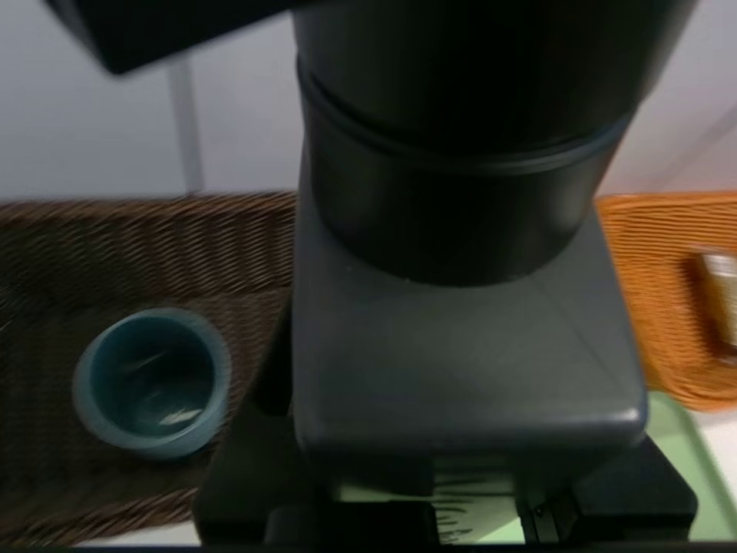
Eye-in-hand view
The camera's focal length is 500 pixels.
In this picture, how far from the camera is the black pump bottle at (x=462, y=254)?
Roughly 58 millimeters
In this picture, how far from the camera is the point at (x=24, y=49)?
Roughly 230 millimeters
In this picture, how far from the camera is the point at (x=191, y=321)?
Roughly 320 millimeters
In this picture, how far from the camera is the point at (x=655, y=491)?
Roughly 77 millimeters
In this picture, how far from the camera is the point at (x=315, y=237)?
Roughly 66 millimeters
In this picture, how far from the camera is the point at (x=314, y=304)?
Roughly 62 millimeters
